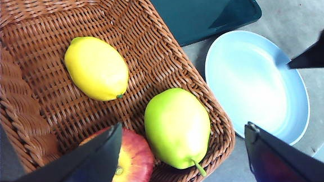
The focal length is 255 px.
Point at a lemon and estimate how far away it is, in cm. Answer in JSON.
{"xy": [97, 68], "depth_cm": 26.4}
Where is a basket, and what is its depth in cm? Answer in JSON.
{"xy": [146, 28], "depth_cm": 33.1}
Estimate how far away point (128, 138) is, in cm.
23.0
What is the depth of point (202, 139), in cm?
25.4
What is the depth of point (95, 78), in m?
0.263
